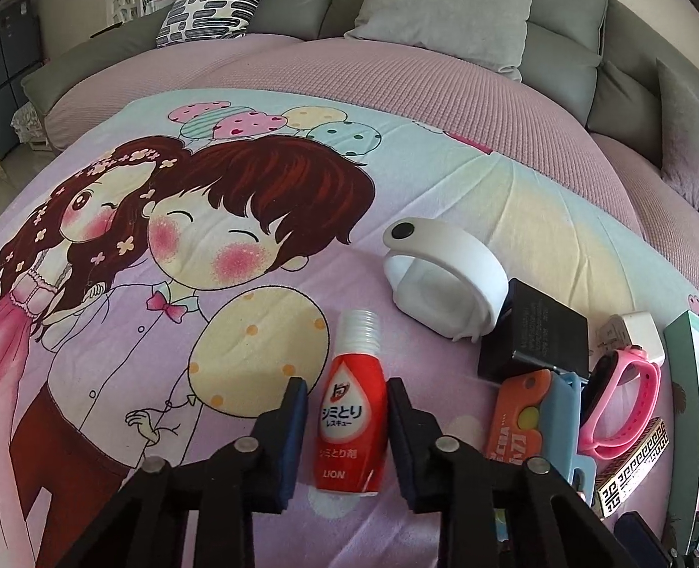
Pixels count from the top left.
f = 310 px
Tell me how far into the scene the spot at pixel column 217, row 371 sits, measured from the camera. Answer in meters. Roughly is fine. 0.12 m.
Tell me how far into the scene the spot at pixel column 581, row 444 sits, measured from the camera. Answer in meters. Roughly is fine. 0.10 m.
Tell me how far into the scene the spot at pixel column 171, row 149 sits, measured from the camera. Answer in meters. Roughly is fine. 0.21 m.
